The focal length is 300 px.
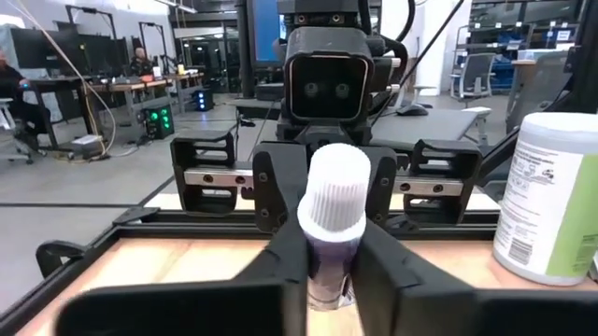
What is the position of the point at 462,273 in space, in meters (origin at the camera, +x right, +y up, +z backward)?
(0.225, -0.144, -0.421)

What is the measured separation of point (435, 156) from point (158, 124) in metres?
5.063

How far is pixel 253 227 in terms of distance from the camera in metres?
0.524

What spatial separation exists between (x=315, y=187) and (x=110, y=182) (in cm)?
356.5

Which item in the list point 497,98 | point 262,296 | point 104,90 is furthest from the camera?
point 497,98

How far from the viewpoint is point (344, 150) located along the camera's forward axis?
3.23 inches

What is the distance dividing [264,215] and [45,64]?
4.757 meters

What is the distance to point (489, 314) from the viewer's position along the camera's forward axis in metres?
0.036

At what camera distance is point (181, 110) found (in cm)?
573.5

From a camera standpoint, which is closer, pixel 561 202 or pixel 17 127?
pixel 561 202

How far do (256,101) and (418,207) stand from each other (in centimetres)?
99.4

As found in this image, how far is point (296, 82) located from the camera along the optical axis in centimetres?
17.9

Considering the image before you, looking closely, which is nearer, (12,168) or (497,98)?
(12,168)

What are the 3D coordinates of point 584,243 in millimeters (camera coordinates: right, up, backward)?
(350, -89, -371)

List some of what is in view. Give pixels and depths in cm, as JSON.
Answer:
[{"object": "ribbed white cap", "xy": [334, 189], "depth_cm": 7.7}]

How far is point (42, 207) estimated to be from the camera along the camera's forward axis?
256.0 cm

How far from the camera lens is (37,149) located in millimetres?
3867

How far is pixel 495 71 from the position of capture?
5212 mm
